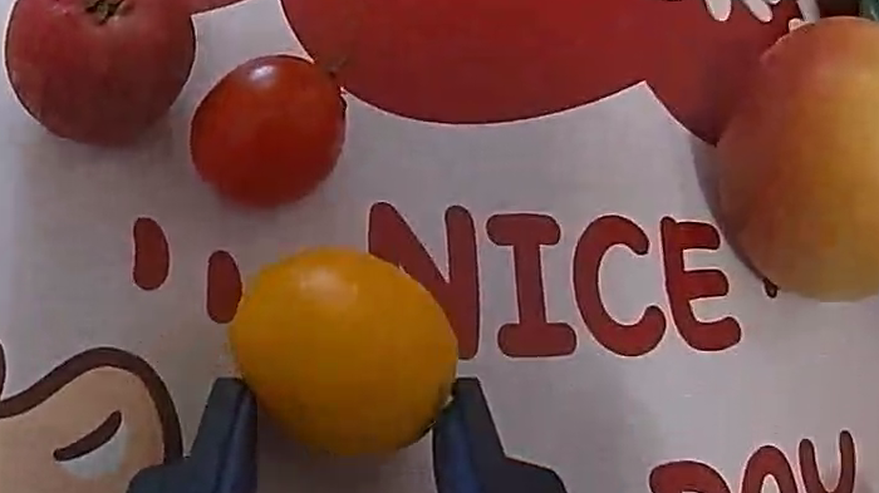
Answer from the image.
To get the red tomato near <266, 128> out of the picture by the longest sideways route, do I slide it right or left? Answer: right
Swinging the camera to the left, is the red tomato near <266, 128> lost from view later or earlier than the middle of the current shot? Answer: later
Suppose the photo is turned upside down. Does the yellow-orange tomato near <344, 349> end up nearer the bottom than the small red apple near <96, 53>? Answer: no
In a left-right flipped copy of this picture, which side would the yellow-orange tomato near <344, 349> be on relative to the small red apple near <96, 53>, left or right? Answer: left
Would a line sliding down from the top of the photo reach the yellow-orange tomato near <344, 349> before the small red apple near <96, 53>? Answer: no
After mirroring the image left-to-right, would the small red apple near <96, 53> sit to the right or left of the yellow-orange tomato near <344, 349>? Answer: right
